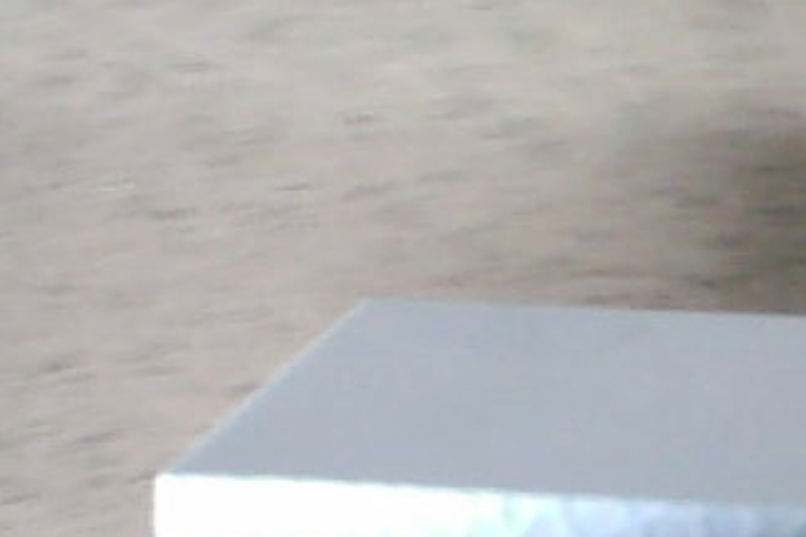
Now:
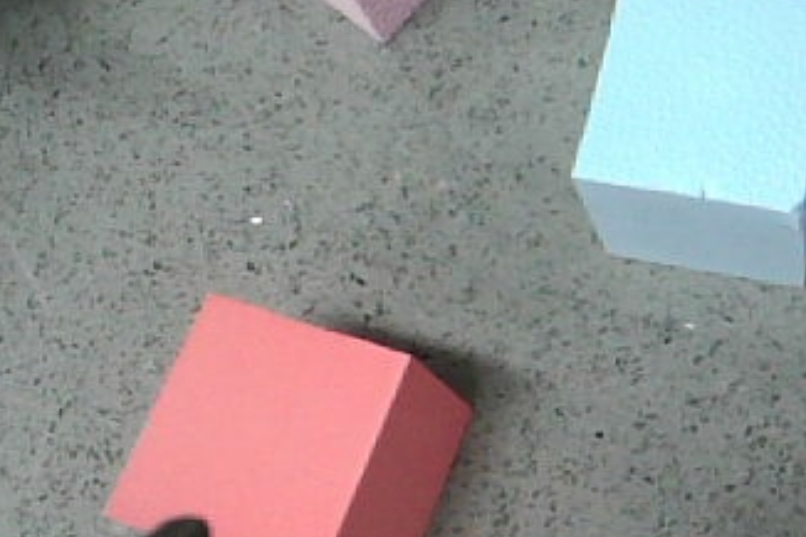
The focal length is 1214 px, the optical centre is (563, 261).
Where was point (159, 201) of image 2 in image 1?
out of view
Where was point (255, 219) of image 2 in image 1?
out of view
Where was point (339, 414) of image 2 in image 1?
out of view
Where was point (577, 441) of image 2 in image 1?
out of view
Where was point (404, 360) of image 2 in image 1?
out of view
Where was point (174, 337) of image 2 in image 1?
out of view
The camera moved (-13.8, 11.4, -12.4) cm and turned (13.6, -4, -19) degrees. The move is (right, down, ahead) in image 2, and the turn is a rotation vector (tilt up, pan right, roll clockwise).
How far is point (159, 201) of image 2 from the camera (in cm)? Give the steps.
In image 1: out of view, so can't triangulate
Depth by eye ≈ 40.3 cm
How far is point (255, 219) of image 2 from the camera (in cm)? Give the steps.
In image 1: out of view, so can't triangulate
Depth by eye ≈ 39.3 cm
